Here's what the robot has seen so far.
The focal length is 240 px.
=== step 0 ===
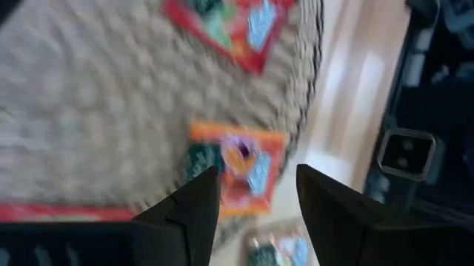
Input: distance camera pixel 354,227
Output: ~6.3 centimetres
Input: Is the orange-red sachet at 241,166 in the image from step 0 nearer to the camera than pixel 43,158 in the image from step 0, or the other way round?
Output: pixel 43,158 in the image from step 0
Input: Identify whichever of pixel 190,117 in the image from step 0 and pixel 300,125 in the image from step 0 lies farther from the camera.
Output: pixel 300,125 in the image from step 0
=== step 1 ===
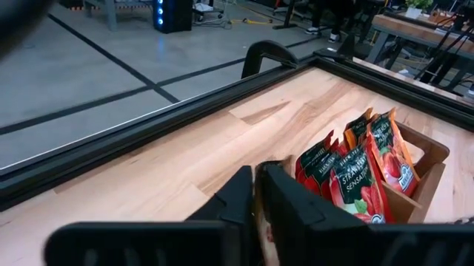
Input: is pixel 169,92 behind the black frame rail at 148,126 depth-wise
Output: yes
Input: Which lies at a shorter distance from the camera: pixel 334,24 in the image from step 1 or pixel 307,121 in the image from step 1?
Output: pixel 307,121 in the image from step 1
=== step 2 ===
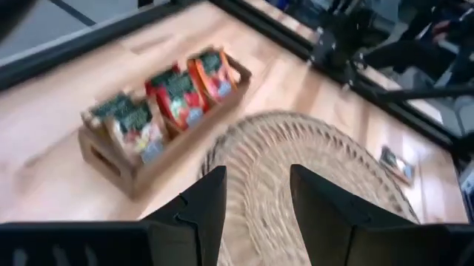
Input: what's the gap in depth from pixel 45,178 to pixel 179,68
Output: ~6.3 centimetres
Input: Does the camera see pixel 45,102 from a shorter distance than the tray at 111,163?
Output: no
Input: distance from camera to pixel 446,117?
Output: ~67.0 centimetres
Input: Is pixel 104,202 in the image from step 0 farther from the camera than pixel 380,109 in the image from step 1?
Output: no
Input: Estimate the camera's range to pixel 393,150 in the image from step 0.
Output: ~25.1 centimetres
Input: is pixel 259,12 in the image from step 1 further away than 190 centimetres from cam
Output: yes
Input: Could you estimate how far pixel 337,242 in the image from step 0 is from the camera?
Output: ~7.2 centimetres
